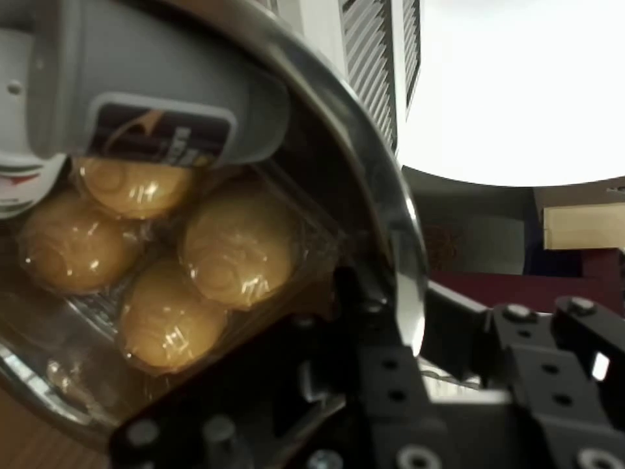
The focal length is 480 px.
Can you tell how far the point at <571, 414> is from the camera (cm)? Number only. 8.5
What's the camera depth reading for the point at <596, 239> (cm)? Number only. 118.2
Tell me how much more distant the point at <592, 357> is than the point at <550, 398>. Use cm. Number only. 2.5
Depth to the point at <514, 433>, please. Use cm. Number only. 8.6
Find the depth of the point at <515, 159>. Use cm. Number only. 75.8
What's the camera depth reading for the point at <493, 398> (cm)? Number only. 9.4
